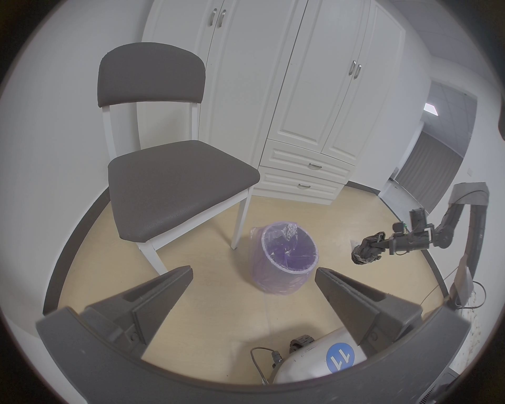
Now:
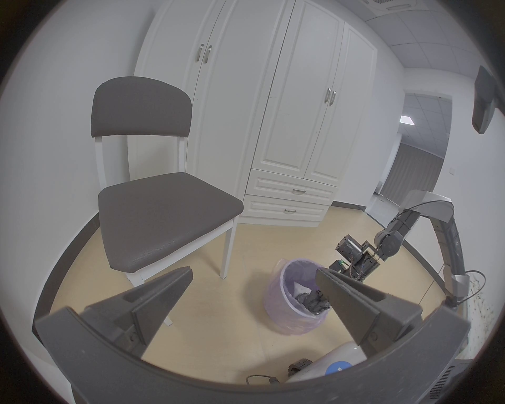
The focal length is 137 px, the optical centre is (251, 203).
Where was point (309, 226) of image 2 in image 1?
[321, 203]
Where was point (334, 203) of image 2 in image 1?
[349, 183]
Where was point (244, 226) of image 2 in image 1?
[256, 198]
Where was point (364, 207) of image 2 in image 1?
[377, 191]
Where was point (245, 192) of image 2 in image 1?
[259, 163]
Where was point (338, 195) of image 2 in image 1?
[354, 174]
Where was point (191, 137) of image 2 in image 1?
[204, 104]
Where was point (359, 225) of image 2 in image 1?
[372, 209]
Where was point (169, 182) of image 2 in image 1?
[182, 150]
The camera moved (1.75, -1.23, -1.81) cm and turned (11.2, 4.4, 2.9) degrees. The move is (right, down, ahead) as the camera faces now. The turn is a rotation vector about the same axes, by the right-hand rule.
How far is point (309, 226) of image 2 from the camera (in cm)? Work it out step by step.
In image 1: (321, 203)
Lens distortion: too large to triangulate
Estimated depth ≈ 123.2 cm
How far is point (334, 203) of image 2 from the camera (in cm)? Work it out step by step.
In image 1: (349, 183)
Lens distortion: too large to triangulate
Estimated depth ≈ 188.0 cm
